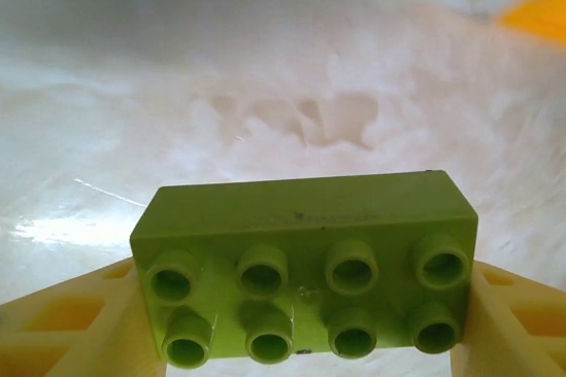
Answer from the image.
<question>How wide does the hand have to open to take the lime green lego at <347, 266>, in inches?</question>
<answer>approximately 1.3in</answer>
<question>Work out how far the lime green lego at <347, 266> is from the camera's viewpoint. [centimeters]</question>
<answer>approximately 7.3cm</answer>
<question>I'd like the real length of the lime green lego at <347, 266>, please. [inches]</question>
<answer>approximately 2.3in</answer>
